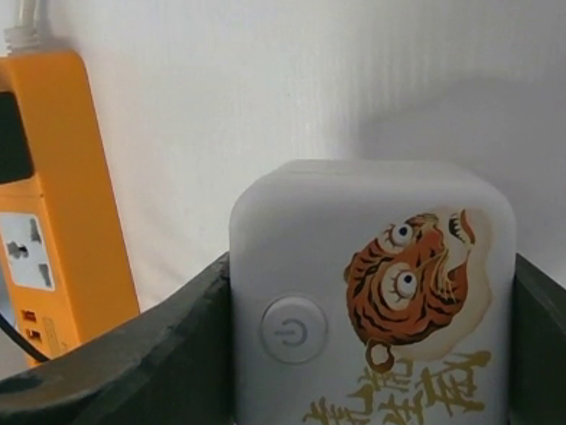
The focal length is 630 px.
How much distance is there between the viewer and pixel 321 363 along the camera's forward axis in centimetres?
11.9

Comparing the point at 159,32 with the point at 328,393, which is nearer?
the point at 328,393

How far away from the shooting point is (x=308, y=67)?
0.652 feet

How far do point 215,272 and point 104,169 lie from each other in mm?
167

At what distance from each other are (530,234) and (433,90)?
1.92 inches

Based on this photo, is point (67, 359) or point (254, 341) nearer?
point (67, 359)

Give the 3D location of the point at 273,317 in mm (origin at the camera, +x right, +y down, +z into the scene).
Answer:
(-1, 19, 119)

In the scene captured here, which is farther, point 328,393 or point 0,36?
point 0,36

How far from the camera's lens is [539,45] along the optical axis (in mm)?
149

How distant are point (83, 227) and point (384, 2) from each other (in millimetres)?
165

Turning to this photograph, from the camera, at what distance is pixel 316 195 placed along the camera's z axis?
0.116m

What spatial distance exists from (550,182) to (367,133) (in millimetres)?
59

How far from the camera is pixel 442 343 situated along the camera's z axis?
11.5 cm

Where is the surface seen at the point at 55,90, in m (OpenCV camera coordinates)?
(-0.090, -0.050, 0.266)

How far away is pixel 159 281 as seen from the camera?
28.3 cm

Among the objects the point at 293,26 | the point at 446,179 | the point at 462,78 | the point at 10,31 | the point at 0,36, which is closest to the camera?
the point at 446,179

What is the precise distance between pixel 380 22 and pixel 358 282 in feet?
0.303

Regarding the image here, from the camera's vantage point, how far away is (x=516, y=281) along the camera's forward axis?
114 millimetres

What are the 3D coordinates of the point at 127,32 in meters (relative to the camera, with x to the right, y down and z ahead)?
(-0.059, -0.070, 0.251)

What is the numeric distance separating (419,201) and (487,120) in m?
0.065

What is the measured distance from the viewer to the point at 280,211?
0.384 ft

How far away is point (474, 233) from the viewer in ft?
0.367

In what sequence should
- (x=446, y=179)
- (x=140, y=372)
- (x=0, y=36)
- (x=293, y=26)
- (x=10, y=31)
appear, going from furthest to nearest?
(x=0, y=36) → (x=10, y=31) → (x=293, y=26) → (x=446, y=179) → (x=140, y=372)
